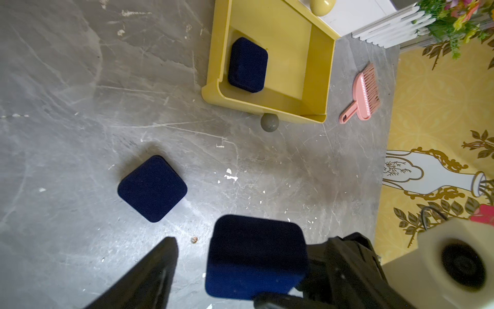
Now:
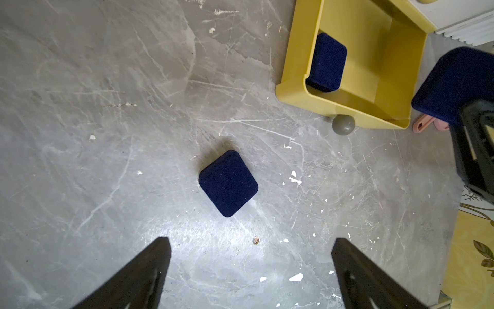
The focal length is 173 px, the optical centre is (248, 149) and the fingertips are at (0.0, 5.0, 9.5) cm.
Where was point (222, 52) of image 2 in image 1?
[136, 56]
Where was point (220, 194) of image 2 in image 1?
[144, 201]
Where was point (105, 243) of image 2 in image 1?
[2, 273]
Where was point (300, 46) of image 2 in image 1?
[216, 51]
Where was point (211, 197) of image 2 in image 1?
[133, 205]
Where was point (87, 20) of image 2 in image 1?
out of view
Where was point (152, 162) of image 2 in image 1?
[58, 176]
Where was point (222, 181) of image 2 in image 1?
[145, 188]
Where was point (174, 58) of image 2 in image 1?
[75, 63]
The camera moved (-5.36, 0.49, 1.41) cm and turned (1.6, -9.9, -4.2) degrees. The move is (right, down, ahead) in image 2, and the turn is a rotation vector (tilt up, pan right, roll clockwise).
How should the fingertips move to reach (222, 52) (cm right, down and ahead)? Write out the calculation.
In image 1: (136, 56)
Lens distortion: small
Without the rotation = (136, 56) rotated by (-1.6, 9.9, 4.2) degrees = (182, 64)
Shift in x = 182 - 222 = -40 px
Pixels from centre = 182 - 248 = -66 px
Depth = (focal length * move right - pixels from centre * move ahead) / shift = (173 * (-5.36) - (-66) * 1.41) / (-40) = (-927.28 - (-93.06)) / (-40) = -834.22 / (-40) = 20.9 cm
Right of the camera ~ -3.1 cm
Down from the camera ~ -11.0 cm
From the fingertips = (right, down, depth) - fingertips = (-3.1, -11.0, 20.9) - (0.0, 5.0, 9.5) = (-3.1, -16.0, 11.4) cm
Is that point where the fingertips would close? no
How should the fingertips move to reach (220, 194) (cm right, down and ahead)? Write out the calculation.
In image 1: (144, 201)
Lens distortion: small
Without the rotation = (144, 201) rotated by (-1.6, 9.9, 4.2) degrees = (177, 196)
Shift in x = 177 - 220 = -43 px
Pixels from centre = 177 - 248 = -71 px
Depth = (focal length * move right - pixels from centre * move ahead) / shift = (173 * (-5.36) - (-71) * 1.41) / (-43) = (-927.28 - (-100.11)) / (-43) = -827.17 / (-43) = 19.2 cm
Right of the camera ~ -3.1 cm
Down from the camera ~ 4.6 cm
From the fingertips = (right, down, depth) - fingertips = (-3.1, 4.6, 19.2) - (0.0, 5.0, 9.5) = (-3.1, -0.4, 9.7) cm
Is that point where the fingertips would close? no
